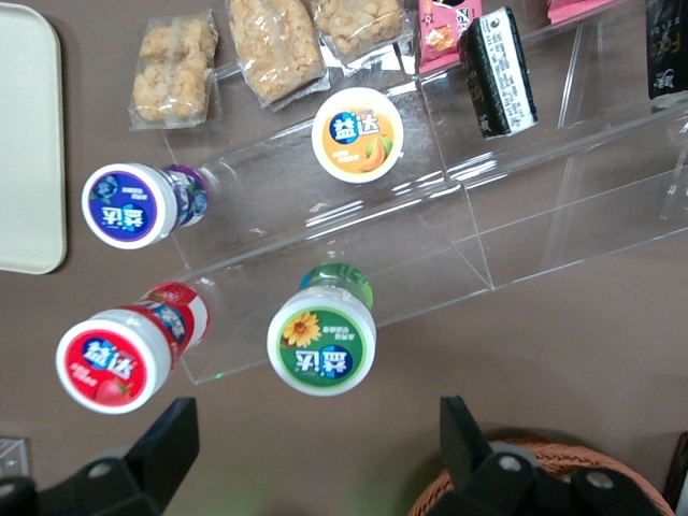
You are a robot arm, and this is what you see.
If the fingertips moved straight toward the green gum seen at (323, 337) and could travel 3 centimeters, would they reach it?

no

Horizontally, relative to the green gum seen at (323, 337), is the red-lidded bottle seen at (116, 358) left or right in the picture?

left

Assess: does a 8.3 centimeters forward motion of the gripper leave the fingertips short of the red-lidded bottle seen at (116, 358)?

no

